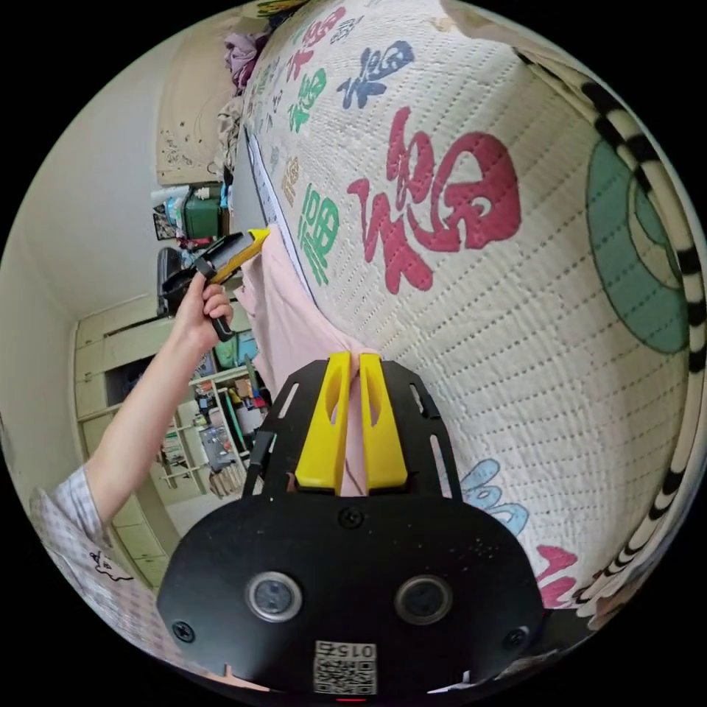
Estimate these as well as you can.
Operator: How far is pixel (449, 353) from where the picture was taken?
[a] 202 mm [b] 106 mm
Robot: b
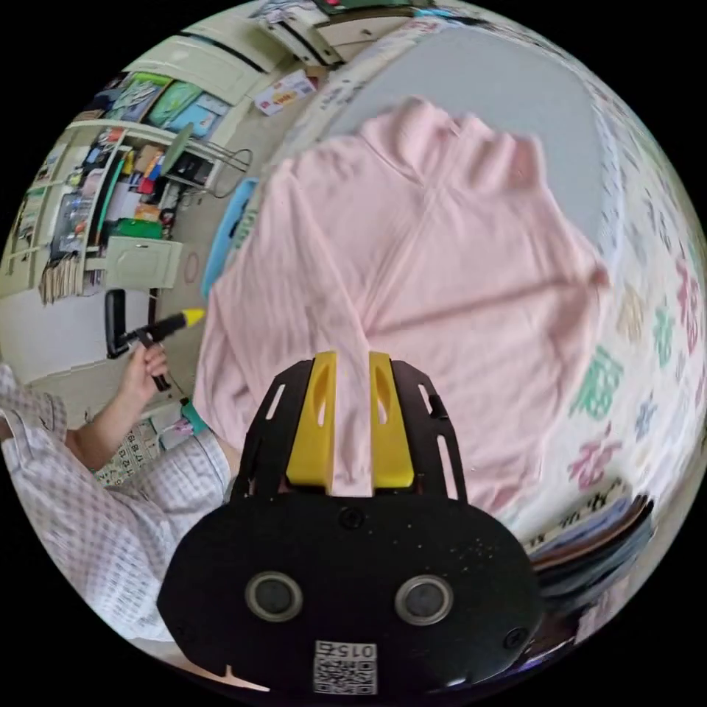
Operator: How far is pixel (336, 215) from where the picture was taken?
[a] 69 mm [b] 128 mm [c] 238 mm [d] 37 mm
Robot: c
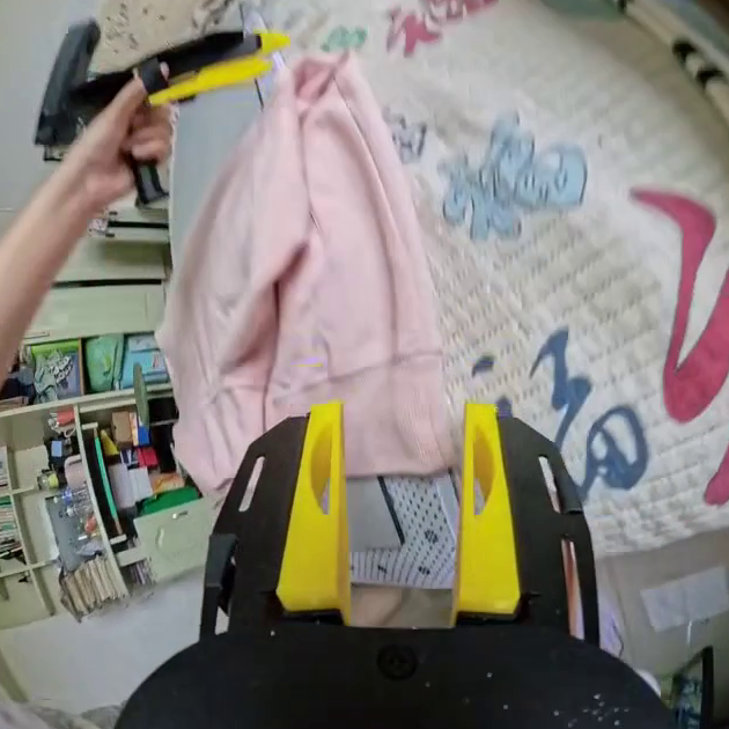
Operator: How far is pixel (514, 632) from where the picture was taken?
[a] 94 mm [b] 61 mm [c] 26 mm [d] 39 mm
Robot: d
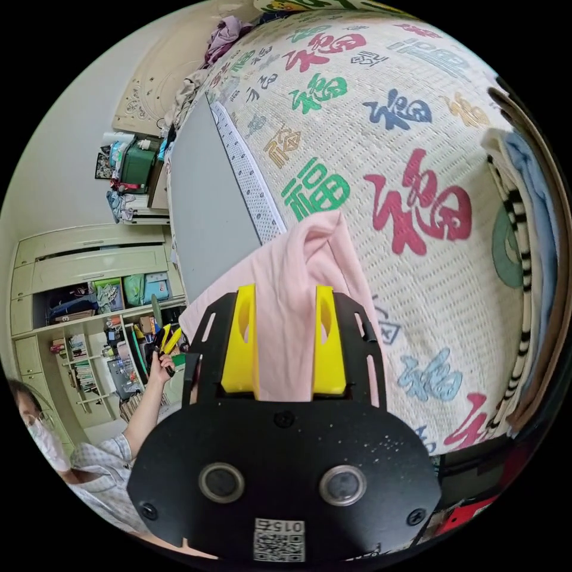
Operator: How far is pixel (240, 243) from where the picture was taken?
[a] 295 mm [b] 127 mm [c] 450 mm [d] 193 mm
Robot: a
